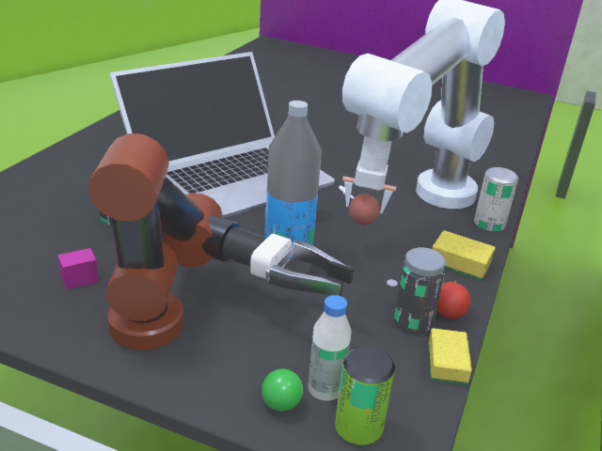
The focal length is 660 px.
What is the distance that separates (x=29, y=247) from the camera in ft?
3.956

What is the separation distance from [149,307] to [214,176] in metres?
0.540

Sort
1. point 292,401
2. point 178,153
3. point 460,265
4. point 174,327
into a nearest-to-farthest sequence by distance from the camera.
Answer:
point 292,401 → point 174,327 → point 460,265 → point 178,153

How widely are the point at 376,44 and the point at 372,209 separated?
1.252 m

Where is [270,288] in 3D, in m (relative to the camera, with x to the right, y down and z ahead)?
(-0.053, 0.110, 1.148)

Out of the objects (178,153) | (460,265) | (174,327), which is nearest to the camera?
(174,327)

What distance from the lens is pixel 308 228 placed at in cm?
113.9

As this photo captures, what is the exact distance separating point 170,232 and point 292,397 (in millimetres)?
315

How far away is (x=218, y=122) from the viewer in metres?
1.555

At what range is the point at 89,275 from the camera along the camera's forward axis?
3.672 ft

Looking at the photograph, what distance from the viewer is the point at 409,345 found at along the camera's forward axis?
1.047m

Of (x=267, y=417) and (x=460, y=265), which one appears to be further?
(x=460, y=265)

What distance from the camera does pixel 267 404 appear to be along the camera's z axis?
2.949 ft

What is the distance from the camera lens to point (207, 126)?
153.9cm

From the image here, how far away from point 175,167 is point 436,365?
0.777 metres

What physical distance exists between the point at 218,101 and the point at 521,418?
3.704ft

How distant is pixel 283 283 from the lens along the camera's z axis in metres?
0.993

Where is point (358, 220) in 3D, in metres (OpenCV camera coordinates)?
(0.105, -0.009, 1.189)

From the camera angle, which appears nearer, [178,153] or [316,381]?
[316,381]

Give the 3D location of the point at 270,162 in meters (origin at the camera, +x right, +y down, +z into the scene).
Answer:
(-0.050, -0.104, 1.085)

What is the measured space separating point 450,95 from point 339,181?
1.081 feet

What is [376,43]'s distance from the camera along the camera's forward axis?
7.447ft

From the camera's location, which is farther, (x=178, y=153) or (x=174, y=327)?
(x=178, y=153)
